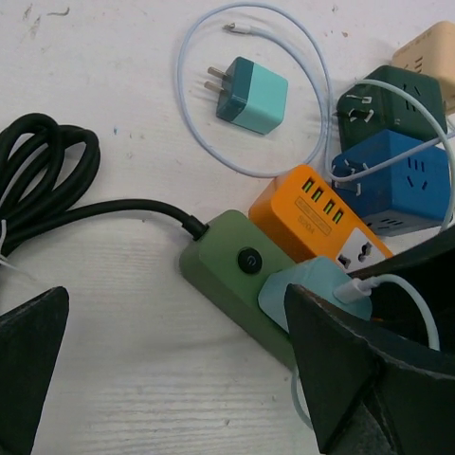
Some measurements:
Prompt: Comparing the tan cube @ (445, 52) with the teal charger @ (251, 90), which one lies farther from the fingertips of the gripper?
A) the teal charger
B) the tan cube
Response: B

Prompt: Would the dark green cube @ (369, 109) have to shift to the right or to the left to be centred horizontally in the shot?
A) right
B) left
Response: B

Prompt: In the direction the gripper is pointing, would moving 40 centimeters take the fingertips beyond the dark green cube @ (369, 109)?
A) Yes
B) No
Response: A

